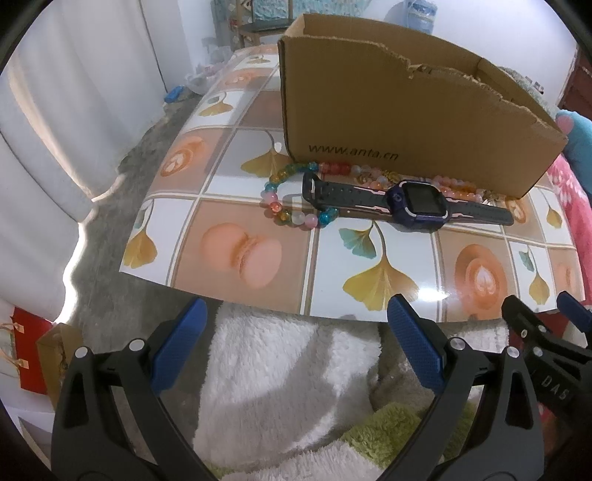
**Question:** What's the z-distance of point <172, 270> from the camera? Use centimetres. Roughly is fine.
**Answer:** about 17 cm

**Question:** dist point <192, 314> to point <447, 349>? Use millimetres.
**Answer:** about 112 mm

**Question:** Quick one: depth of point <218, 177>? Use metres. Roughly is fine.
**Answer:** about 0.22 m

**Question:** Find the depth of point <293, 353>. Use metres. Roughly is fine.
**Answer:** about 0.15 m

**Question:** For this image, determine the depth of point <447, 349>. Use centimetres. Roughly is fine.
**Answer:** about 6 cm

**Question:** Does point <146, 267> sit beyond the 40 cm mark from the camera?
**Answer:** no

